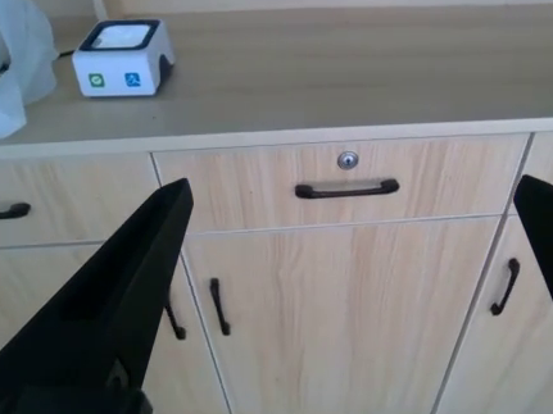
Looking through the camera, the spot at pixel column 267, row 107 is about 0.48 metres away.
Weighing the spot at pixel column 209, row 365 against the round lock located at column 348, row 160 for camera distance, the nearer is the round lock located at column 348, row 160.
Of the spot at pixel column 381, row 327 and the spot at pixel column 37, row 246, the one nearer the lens is the spot at pixel column 37, row 246.
